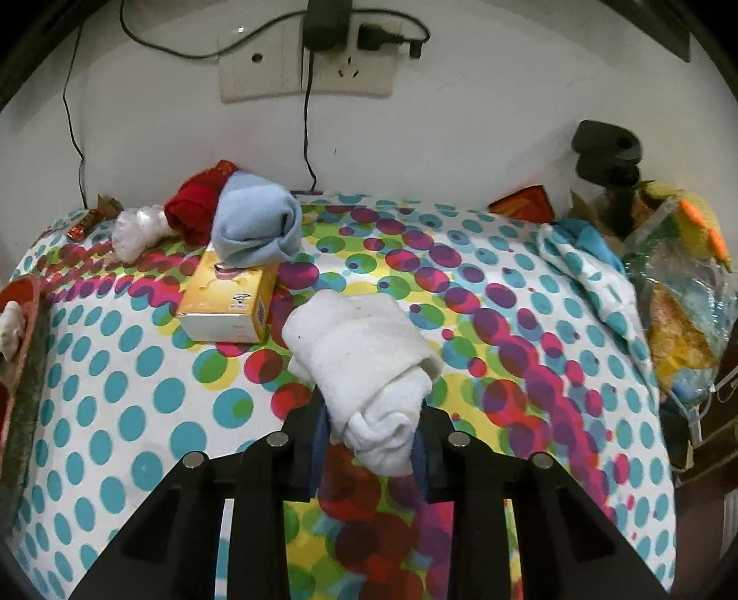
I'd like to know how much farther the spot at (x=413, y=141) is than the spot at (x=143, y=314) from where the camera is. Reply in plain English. Subtracting the depth of the spot at (x=143, y=314) from that of the spot at (x=413, y=141) gives 7.0cm.
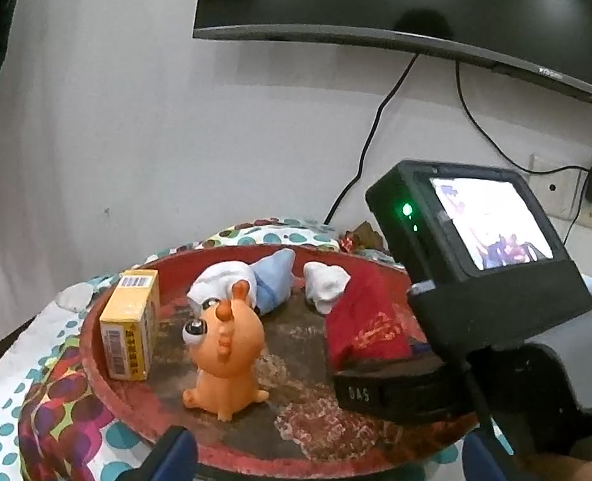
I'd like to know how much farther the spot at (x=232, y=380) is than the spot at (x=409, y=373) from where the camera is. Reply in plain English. Subtracting the depth of the spot at (x=409, y=373) from that of the spot at (x=232, y=380) gives 5.6cm.
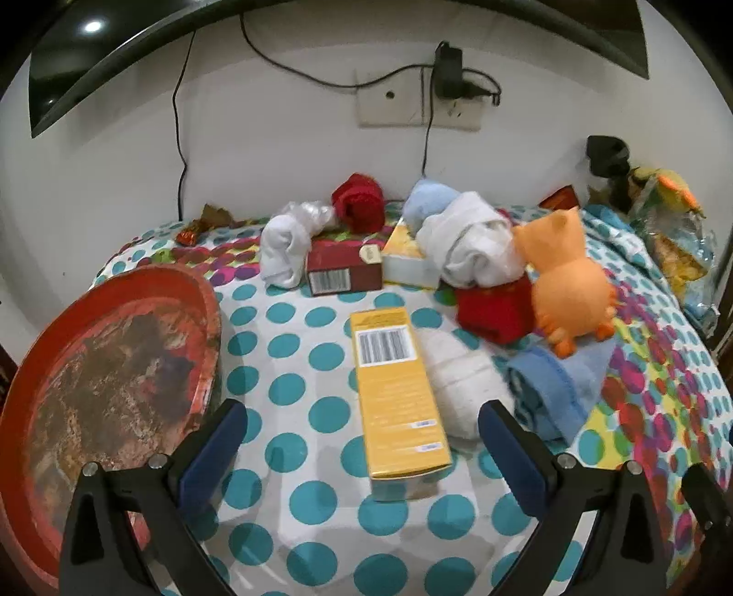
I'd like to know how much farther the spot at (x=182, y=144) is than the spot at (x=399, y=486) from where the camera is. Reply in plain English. Subtracting the depth of the spot at (x=399, y=486) from that of the spot at (x=182, y=144) gives 18.9cm.
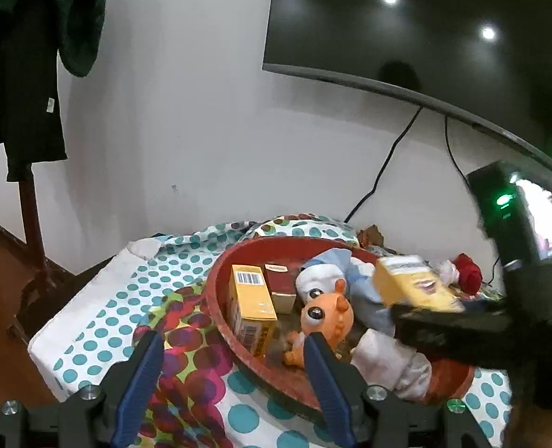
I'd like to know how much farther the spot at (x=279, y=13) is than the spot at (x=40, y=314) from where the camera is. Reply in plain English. Subtracting the depth of the spot at (x=40, y=314) from that of the spot at (x=279, y=13) gives 7.0cm.
